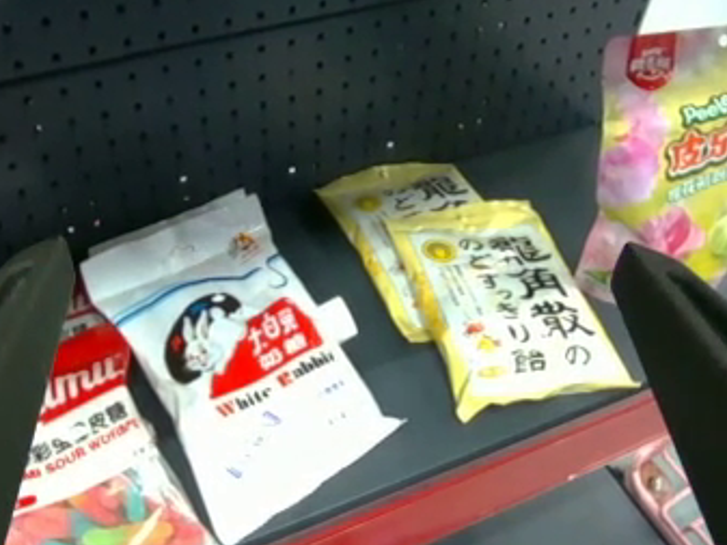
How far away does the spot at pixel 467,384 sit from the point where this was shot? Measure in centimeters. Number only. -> 48.4
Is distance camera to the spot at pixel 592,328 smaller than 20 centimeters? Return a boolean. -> false
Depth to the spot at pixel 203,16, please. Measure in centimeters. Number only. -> 49.9
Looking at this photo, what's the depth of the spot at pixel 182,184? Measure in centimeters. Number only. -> 57.1
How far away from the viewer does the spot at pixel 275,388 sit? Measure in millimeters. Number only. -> 449
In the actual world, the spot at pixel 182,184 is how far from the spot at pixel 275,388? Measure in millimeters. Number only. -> 212
